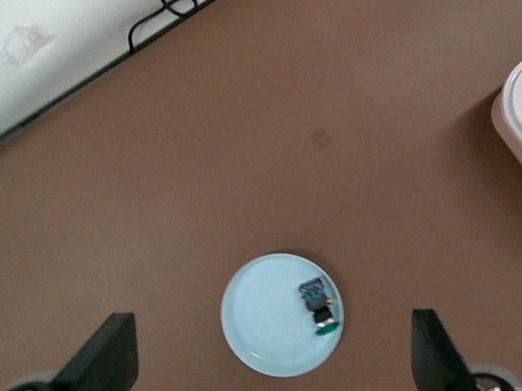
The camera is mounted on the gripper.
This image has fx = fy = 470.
<question>Find a blue plate. Give the pixel, then the depth in centimetres.</question>
<answer>[268, 331], 71.4 cm</answer>
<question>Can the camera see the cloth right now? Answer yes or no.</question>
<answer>No.</answer>
